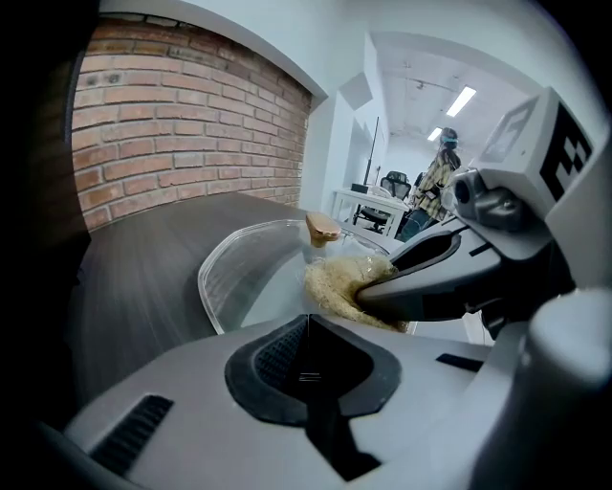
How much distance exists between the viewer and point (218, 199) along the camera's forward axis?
1.597 feet

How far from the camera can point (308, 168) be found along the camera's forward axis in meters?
1.02

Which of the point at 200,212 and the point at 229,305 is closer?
the point at 229,305

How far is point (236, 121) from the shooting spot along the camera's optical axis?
0.49 meters

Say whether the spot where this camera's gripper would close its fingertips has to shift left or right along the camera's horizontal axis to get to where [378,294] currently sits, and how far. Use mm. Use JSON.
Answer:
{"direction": "right", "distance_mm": 41}

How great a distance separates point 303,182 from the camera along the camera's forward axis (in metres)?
1.08

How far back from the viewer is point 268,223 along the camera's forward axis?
0.31 m

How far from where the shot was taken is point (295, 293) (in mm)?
165

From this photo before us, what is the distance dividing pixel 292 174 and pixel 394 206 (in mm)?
794

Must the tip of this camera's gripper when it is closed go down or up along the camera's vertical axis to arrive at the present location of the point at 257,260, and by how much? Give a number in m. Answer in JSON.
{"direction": "up", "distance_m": 0.027}

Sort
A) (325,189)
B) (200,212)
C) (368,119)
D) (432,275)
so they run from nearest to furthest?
(432,275) < (200,212) < (325,189) < (368,119)

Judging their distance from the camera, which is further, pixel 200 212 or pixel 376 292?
pixel 200 212

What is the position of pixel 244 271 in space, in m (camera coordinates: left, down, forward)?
(0.085, 0.038, 0.183)

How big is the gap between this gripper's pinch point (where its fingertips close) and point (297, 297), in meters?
0.05

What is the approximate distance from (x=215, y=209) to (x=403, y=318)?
0.49 meters

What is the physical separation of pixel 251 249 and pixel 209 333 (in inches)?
5.72

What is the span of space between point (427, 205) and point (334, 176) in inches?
34.80

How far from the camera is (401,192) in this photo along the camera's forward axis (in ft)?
6.98

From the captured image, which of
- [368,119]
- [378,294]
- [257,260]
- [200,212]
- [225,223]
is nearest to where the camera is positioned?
[378,294]

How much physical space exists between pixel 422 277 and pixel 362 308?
5.1 centimetres

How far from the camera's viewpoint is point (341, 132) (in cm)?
96.1

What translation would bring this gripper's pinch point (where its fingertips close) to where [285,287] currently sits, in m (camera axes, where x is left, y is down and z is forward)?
(0.035, 0.001, 0.060)

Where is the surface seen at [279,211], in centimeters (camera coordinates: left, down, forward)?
(8.3, -9.3, 42.2)

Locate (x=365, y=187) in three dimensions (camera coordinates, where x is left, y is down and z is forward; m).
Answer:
(-0.531, -0.510, 1.214)

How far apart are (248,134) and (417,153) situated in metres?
5.70

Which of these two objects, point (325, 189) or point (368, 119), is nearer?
point (325, 189)

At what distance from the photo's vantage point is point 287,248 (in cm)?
24.9
